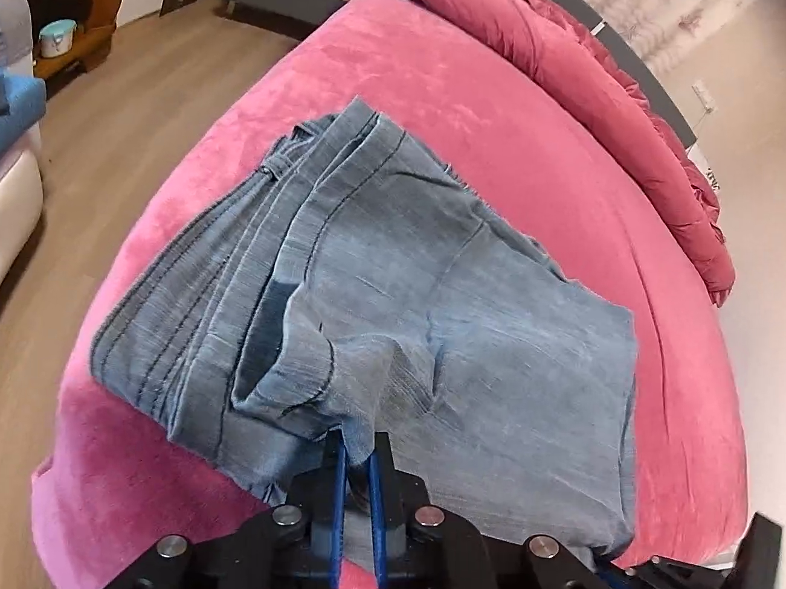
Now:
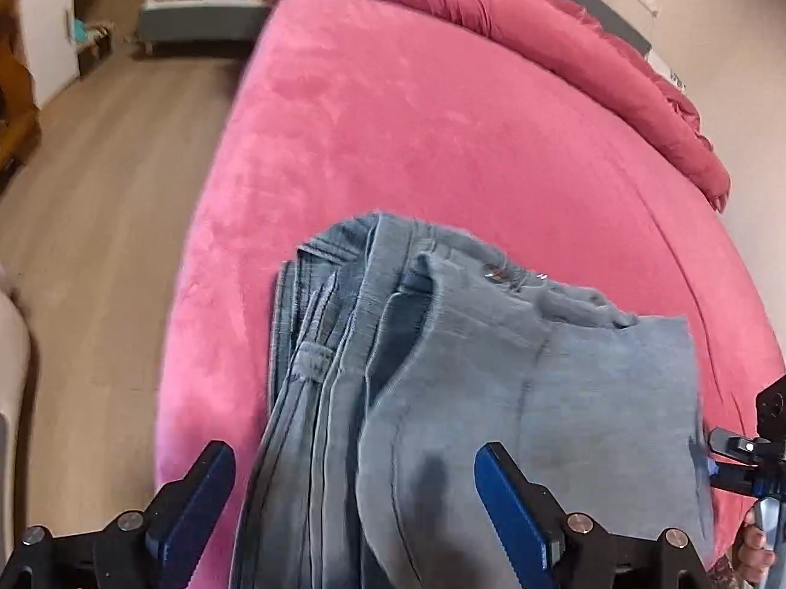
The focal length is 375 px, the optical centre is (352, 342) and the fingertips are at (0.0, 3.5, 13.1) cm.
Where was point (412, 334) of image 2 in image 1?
[350, 151]
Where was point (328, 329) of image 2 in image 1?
[297, 155]
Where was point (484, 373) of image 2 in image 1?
[409, 223]
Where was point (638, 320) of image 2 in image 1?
[580, 287]
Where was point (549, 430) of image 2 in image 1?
[466, 311]
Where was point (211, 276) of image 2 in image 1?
[224, 138]
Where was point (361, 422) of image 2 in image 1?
[298, 209]
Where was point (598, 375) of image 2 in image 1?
[527, 299]
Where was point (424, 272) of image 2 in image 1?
[374, 123]
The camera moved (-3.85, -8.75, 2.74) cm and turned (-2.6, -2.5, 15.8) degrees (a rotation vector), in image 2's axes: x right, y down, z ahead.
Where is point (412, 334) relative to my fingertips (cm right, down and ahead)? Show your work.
In image 1: (350, 151)
Lens distortion: too large to triangulate
Depth ≈ 14.0 cm
Right of the camera = (x - centre x) · depth / focal length = (412 - 352) · 14.0 / 375 = 2.2 cm
Down from the camera = (y - centre y) · depth / focal length = (334 - 342) · 14.0 / 375 = -0.3 cm
Offset = (right, down, depth) - fingertips = (2.2, -0.3, 14.0) - (0.0, 3.5, 13.1) = (2.2, -3.8, 0.9) cm
Would closing now pinch that exact spot? no
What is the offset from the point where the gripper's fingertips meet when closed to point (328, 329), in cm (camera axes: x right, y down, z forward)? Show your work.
In image 1: (297, 155)
Lens distortion: too large to triangulate
Depth ≈ 14.2 cm
Right of the camera = (x - centre x) · depth / focal length = (328 - 352) · 14.2 / 375 = -0.9 cm
Down from the camera = (y - centre y) · depth / focal length = (329 - 342) · 14.2 / 375 = -0.5 cm
Offset = (right, down, depth) - fingertips = (-0.9, -0.5, 14.2) - (0.0, 3.5, 13.1) = (-0.9, -4.0, 1.1) cm
Would closing now pinch that exact spot? no
